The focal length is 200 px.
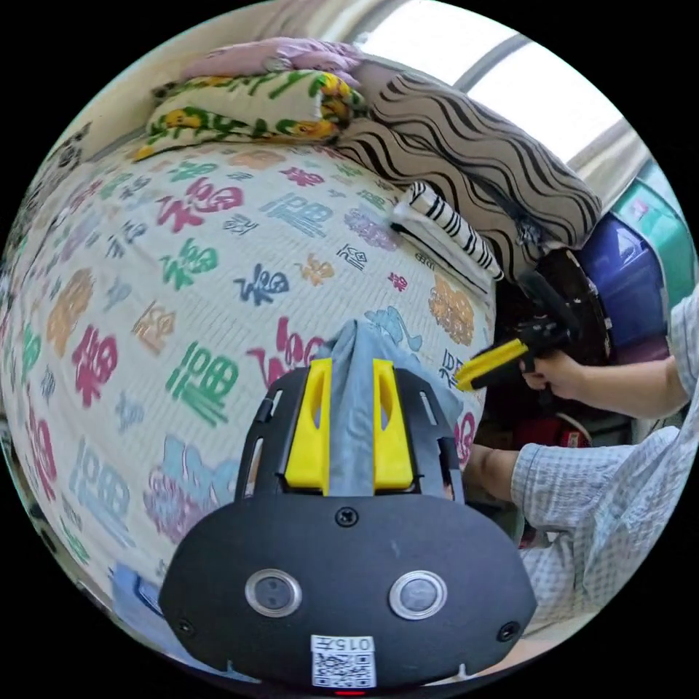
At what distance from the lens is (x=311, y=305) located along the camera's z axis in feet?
1.08

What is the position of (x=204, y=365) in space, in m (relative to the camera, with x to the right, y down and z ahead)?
(-0.207, 0.011, 0.241)

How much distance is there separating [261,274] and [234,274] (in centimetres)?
4.5

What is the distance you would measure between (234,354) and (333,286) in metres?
0.21

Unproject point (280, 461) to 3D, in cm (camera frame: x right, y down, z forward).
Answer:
(-2.6, 3.8, 6.6)

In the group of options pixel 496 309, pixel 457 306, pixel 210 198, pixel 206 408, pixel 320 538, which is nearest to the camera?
pixel 320 538

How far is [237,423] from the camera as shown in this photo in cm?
24.1

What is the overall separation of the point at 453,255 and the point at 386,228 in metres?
0.20

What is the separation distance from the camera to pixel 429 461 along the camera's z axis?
0.07 metres

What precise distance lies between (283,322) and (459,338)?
400 mm

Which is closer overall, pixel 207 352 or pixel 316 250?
pixel 207 352

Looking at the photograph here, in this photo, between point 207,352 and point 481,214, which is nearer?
point 207,352

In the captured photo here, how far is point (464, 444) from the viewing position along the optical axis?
382mm

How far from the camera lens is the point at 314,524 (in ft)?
0.14

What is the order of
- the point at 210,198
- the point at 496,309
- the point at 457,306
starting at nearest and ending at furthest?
1. the point at 210,198
2. the point at 457,306
3. the point at 496,309

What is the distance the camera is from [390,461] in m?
0.07

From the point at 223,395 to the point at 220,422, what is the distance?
38 millimetres

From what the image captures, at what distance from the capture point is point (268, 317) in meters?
0.29

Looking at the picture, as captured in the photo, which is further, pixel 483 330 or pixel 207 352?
pixel 483 330

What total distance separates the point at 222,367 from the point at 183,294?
0.471 feet

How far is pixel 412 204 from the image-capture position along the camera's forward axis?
43.6 centimetres

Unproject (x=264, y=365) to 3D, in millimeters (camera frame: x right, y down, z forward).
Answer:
(-125, 12, 275)

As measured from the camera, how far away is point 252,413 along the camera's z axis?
25.2cm
